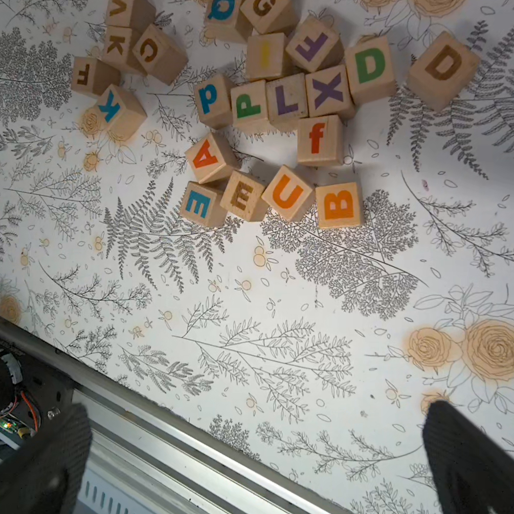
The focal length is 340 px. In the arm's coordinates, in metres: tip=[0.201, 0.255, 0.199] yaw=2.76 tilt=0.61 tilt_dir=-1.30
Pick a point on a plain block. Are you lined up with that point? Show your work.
Plain block: pixel (317, 132)
Where the gripper would land if lowered straight down: (347, 297)
Error right in the image ≈ -0.017 m
Error up in the image ≈ 0.114 m
Image right, in the arm's axes = (cos(yaw), sin(yaw)) = (cos(2.76), sin(2.76)) = (-0.928, 0.372)
Image up, in the arm's axes = (-sin(yaw), cos(yaw)) = (-0.372, -0.928)
Move = error right * image right + error up * image up = -0.017 * (-0.928, 0.372) + 0.114 * (-0.372, -0.928) = (-0.027, -0.112) m
Target = tip + move = (0.201, 0.255) + (-0.027, -0.112) = (0.174, 0.143) m
Length of the move = sqrt((-0.027)^2 + (-0.112)^2) = 0.115 m
Lined up (within 0.02 m)? 0.115 >= 0.02, so no
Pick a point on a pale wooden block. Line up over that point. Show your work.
Pale wooden block: pixel (338, 198)
Where the gripper would land if lowered straight down: (347, 297)
Error right in the image ≈ -0.003 m
Error up in the image ≈ 0.070 m
Image right, in the arm's axes = (cos(yaw), sin(yaw)) = (cos(2.76), sin(2.76)) = (-0.928, 0.372)
Image up, in the arm's axes = (-sin(yaw), cos(yaw)) = (-0.372, -0.928)
Move = error right * image right + error up * image up = -0.003 * (-0.928, 0.372) + 0.070 * (-0.372, -0.928) = (-0.023, -0.066) m
Target = tip + move = (0.201, 0.255) + (-0.023, -0.066) = (0.178, 0.189) m
Length of the move = sqrt((-0.023)^2 + (-0.066)^2) = 0.070 m
Lined up already (within 0.02 m)? 0.070 >= 0.02, so no
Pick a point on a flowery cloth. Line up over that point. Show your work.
Flowery cloth: pixel (501, 298)
Where the gripper would land if lowered straight down: (347, 297)
Error right in the image ≈ 0.101 m
Error up in the image ≈ 0.007 m
Image right, in the arm's axes = (cos(yaw), sin(yaw)) = (cos(2.76), sin(2.76)) = (-0.928, 0.372)
Image up, in the arm's axes = (-sin(yaw), cos(yaw)) = (-0.372, -0.928)
Move = error right * image right + error up * image up = 0.101 * (-0.928, 0.372) + 0.007 * (-0.372, -0.928) = (-0.096, 0.031) m
Target = tip + move = (0.201, 0.255) + (-0.096, 0.031) = (0.105, 0.286) m
Length of the move = sqrt((-0.096)^2 + 0.031^2) = 0.101 m
Lined up already (within 0.02 m)? 0.101 >= 0.02, so no
